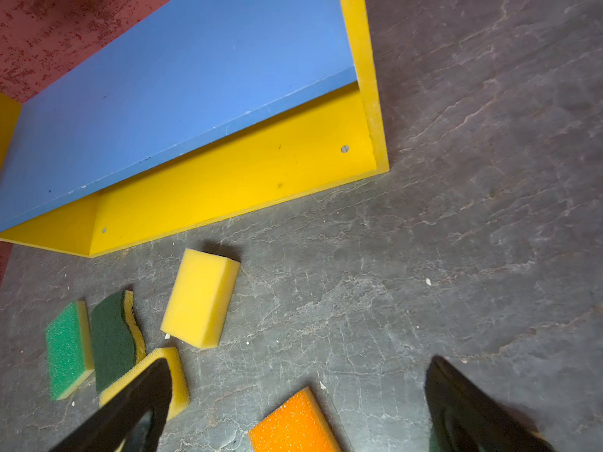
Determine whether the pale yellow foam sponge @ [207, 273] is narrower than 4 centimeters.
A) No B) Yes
A) No
